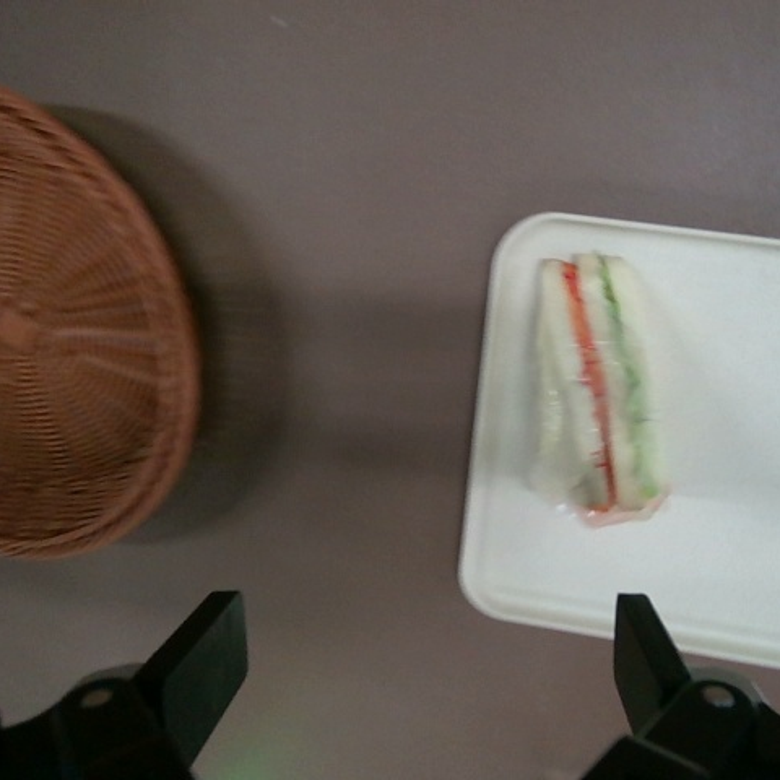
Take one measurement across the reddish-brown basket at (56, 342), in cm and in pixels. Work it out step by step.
Physical size ≈ 25.1 cm
Edge pixels: (79, 137), (79, 551)
Size in pixels = 551 − 137 = 414 px
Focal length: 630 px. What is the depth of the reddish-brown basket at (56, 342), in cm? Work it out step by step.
Distance = focal length × physical size / size in pixels = 630 × 25.1 / 414 = 38.2 cm
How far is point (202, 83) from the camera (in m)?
0.363
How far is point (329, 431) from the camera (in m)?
0.417
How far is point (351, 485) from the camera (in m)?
0.426
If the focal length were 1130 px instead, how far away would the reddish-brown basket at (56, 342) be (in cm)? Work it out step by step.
Distance = focal length × physical size / size in pixels = 1130 × 25.1 / 414 = 68.5 cm
